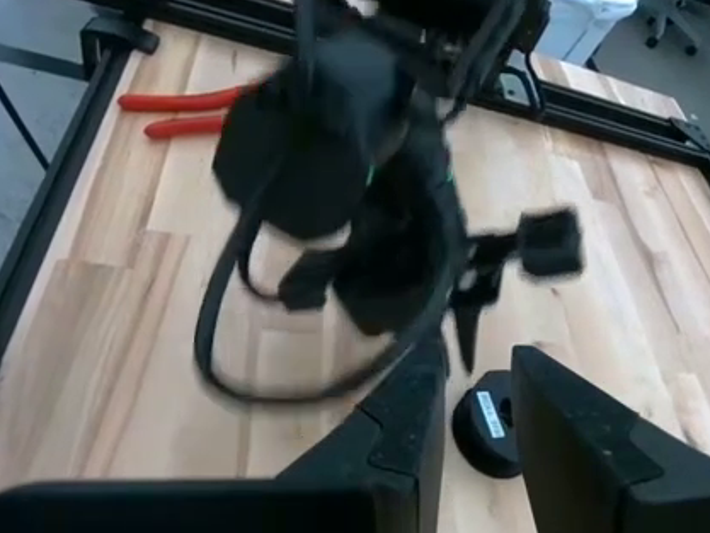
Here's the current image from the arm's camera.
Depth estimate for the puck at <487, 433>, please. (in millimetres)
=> It's about 359 millimetres away.
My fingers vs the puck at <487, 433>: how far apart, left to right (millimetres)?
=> About 28 millimetres to the right, I think.
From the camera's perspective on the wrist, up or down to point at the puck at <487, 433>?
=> The answer is down.
